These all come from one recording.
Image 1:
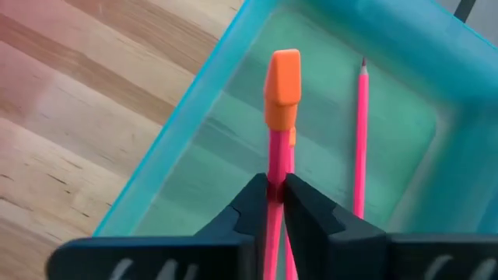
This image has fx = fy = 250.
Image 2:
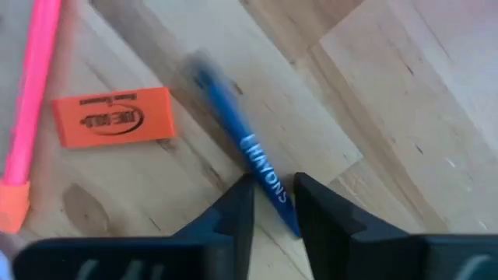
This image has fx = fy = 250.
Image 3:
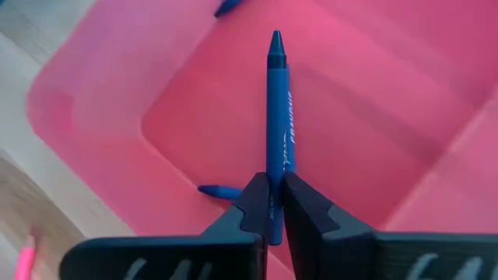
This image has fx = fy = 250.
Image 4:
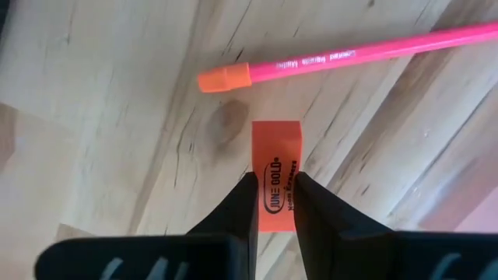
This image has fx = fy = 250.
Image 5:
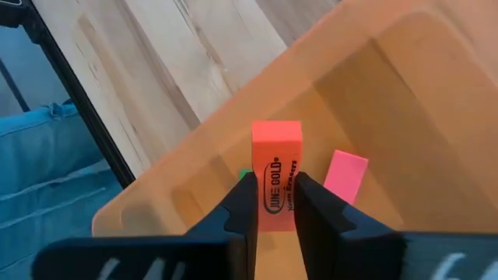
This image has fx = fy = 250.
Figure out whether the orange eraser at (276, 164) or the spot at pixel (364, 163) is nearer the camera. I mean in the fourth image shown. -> The orange eraser at (276, 164).
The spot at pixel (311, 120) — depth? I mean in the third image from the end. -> 16.2cm.
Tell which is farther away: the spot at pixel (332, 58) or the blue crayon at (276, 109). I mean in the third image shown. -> The spot at pixel (332, 58).
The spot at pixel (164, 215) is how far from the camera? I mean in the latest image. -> 23.0cm.
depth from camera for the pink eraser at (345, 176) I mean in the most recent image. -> 15.8cm.
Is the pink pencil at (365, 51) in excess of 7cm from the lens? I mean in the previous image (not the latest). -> Yes.
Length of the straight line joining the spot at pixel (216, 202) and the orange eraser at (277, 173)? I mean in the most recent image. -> 12.6cm.
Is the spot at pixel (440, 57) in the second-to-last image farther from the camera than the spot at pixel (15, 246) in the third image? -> No.
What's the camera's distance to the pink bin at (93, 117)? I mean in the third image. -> 18.7cm.
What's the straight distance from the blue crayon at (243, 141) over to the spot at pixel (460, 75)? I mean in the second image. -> 9.1cm.
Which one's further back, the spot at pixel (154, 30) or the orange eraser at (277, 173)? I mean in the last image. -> The spot at pixel (154, 30).
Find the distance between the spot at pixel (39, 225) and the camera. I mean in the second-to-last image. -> 15.2cm.
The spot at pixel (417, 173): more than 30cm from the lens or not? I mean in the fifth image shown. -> No.
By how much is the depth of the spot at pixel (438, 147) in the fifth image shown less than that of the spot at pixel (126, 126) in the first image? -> 3.4cm.
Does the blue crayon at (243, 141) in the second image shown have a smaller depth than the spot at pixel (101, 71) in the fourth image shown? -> Yes.
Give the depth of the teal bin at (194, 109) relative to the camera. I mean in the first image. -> 18.3cm.
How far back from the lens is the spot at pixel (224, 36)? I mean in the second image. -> 9.5cm.
